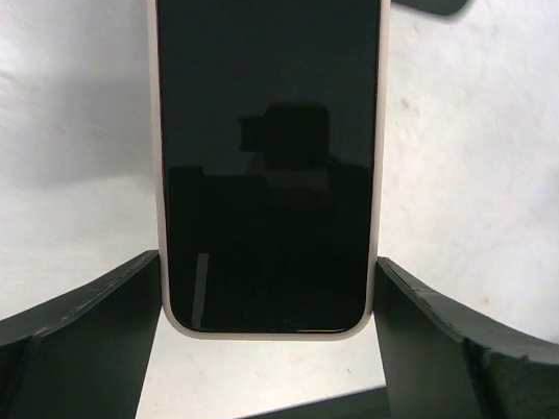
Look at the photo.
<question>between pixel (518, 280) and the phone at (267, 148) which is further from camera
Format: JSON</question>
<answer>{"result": "pixel (518, 280)"}</answer>
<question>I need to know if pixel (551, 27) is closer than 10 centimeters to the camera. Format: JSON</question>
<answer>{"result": false}</answer>
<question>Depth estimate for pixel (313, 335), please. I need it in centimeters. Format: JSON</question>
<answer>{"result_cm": 15.0}</answer>
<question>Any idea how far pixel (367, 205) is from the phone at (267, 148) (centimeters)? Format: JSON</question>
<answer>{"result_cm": 3.8}</answer>
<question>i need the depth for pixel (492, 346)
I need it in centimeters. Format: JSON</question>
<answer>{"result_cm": 7.0}</answer>
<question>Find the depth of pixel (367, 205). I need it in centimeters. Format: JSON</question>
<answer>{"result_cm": 13.7}</answer>
